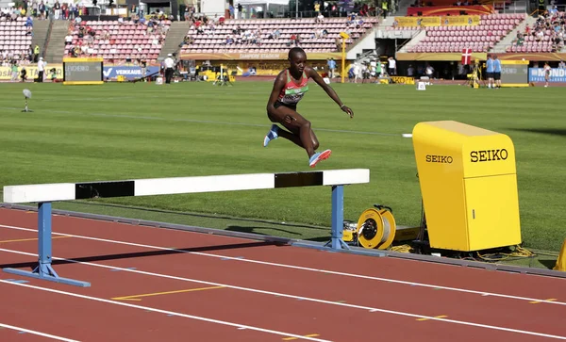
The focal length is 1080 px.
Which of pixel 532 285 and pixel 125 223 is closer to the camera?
pixel 532 285

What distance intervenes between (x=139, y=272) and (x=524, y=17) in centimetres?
6625

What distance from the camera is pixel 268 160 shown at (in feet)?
75.0

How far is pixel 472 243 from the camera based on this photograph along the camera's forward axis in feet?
37.7

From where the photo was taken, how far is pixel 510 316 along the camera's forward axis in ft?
29.8

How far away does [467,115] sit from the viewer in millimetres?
35594

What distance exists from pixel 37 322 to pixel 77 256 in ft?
10.6

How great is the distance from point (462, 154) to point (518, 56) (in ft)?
191

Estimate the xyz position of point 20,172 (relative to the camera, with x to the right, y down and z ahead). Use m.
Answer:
(-5.05, 0.04, 20.78)

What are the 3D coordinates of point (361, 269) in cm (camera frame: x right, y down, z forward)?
(82, 104, 1130)

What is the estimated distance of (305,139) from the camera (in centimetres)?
1271

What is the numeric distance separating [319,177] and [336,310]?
10.5 feet

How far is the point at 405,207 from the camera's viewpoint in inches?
645

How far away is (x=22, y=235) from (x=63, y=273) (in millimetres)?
2719

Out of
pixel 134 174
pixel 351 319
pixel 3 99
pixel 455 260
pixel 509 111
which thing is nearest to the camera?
pixel 351 319

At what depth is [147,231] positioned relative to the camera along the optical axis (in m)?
13.8

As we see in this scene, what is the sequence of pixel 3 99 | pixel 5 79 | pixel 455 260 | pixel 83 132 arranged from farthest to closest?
pixel 5 79, pixel 3 99, pixel 83 132, pixel 455 260

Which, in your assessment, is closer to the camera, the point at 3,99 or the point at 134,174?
the point at 134,174

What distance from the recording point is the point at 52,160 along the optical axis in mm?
22875

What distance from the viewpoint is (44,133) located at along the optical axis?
29.4 meters

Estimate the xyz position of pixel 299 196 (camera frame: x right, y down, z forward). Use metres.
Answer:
(0.27, 0.42, 17.95)

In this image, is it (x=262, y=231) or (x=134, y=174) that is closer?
(x=262, y=231)

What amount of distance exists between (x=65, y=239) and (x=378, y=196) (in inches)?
240
